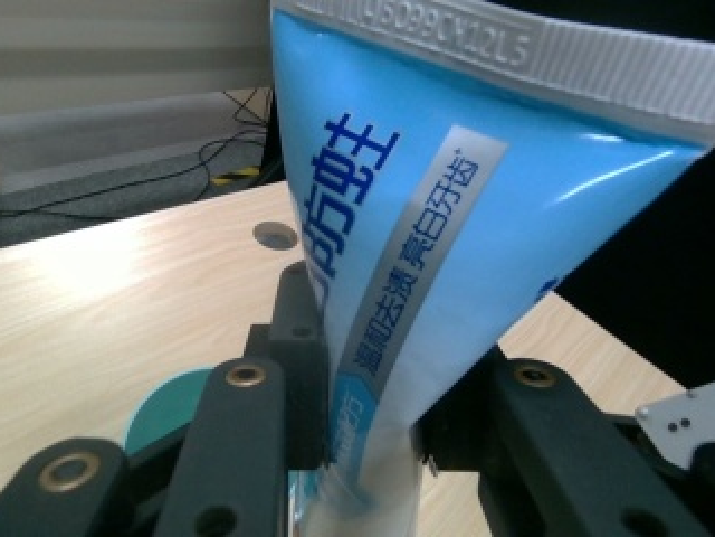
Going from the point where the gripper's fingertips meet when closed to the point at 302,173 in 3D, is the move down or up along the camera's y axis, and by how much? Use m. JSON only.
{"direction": "up", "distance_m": 0.022}

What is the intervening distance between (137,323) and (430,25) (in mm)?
380

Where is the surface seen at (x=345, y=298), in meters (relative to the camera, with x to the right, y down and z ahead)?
(-0.002, 0.004, 0.072)

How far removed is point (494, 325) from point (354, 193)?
2.6 centimetres

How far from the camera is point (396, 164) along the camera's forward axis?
65mm

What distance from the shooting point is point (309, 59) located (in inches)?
2.73

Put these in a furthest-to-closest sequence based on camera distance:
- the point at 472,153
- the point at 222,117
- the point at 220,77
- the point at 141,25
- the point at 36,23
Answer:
the point at 222,117, the point at 220,77, the point at 141,25, the point at 36,23, the point at 472,153

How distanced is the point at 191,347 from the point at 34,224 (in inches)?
47.74

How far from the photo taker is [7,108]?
1.226 metres

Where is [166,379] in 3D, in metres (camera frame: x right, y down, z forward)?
(-0.144, 0.083, 0.354)

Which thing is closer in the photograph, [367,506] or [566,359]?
[367,506]

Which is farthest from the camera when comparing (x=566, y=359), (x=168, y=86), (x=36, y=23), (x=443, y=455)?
(x=168, y=86)

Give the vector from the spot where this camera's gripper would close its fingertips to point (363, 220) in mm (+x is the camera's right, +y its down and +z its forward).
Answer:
(1, -14, -46)

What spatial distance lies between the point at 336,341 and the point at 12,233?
1.498 m

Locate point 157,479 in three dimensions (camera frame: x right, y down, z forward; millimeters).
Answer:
(-28, 30, 66)

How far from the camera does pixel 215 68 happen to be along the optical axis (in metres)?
1.652

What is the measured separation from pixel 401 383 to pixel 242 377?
0.94 inches

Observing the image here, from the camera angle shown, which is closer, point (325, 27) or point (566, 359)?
point (325, 27)

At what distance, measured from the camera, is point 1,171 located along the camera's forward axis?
1398mm

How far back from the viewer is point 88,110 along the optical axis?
5.803 feet

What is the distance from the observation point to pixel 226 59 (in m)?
1.666

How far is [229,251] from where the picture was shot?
481 mm

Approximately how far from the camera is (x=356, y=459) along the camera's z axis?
0.081m

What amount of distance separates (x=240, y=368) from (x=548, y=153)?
0.168ft

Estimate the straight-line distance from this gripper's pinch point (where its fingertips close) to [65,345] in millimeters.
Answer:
324

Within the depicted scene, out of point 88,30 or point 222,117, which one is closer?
point 88,30

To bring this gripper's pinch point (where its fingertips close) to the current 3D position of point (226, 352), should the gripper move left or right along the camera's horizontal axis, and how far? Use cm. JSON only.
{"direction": "left", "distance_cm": 10.8}
